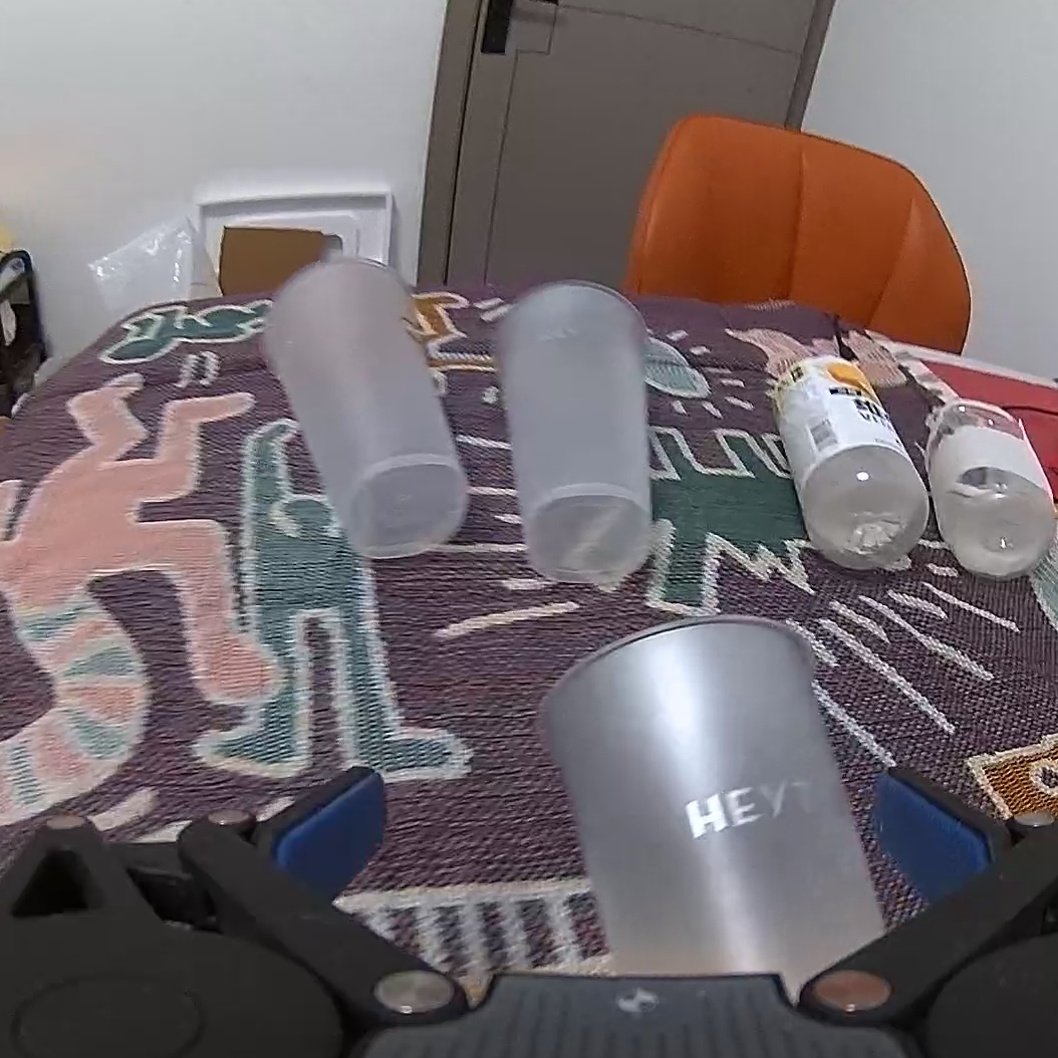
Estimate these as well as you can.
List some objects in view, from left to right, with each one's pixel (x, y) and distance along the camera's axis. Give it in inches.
clear plastic bag: [168, 262], 47.1 in
brown cardboard box: [252, 260], 52.6 in
frosted plastic cup: [361, 391], 11.2 in
frosted plastic cup: [569, 362], 12.8 in
frosted plastic cup: [717, 832], 6.3 in
orange leather chair: [731, 211], 29.5 in
clear plastic bottle: [864, 502], 12.8 in
clear plastic bottle: [992, 495], 13.7 in

